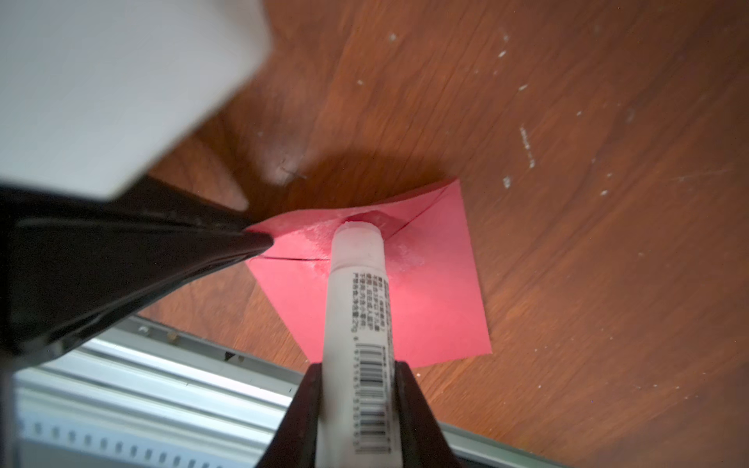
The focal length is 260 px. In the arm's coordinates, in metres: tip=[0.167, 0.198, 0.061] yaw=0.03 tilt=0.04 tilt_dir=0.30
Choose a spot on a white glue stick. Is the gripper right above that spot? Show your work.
White glue stick: pixel (357, 421)
Going straight down, the gripper lands at: (360, 284)
Offset right in the picture ≈ -0.003 m
Offset up in the picture ≈ 0.016 m (as if seen from straight overhead; perspective puts the point's pixel below the landing spot)
Picture right, in the arm's axes = (cos(yaw), sin(yaw)) = (cos(0.03), sin(0.03)) = (1.000, 0.030)
Picture up, in the arm's axes = (-sin(yaw), cos(yaw)) = (-0.030, 1.000)
Move = offset right * picture right + offset up * picture up = -0.003 * (1.000, 0.030) + 0.016 * (-0.030, 1.000) = (-0.003, 0.016) m
Goal = tip + move = (0.167, 0.198) + (-0.003, 0.016) = (0.164, 0.214) m
Distance to move = sqrt((-0.003)^2 + 0.016^2) = 0.016 m
Lined up (within 0.02 m)? 0.016 < 0.02, so yes
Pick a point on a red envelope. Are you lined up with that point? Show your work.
Red envelope: pixel (441, 332)
Going straight down, the gripper lands at: (360, 284)
Offset right in the picture ≈ 0.049 m
Offset up in the picture ≈ -0.034 m
Picture right, in the arm's axes = (cos(yaw), sin(yaw)) = (cos(0.03), sin(0.03)) = (1.000, 0.030)
Picture up, in the arm's axes = (-sin(yaw), cos(yaw)) = (-0.030, 1.000)
Move = offset right * picture right + offset up * picture up = 0.049 * (1.000, 0.030) + (-0.034) * (-0.030, 1.000) = (0.050, -0.033) m
Goal = tip + move = (0.167, 0.198) + (0.050, -0.033) = (0.217, 0.165) m
Distance to move = sqrt(0.050^2 + (-0.033)^2) = 0.060 m
Lined up (within 0.02 m)? 0.060 >= 0.02, so no
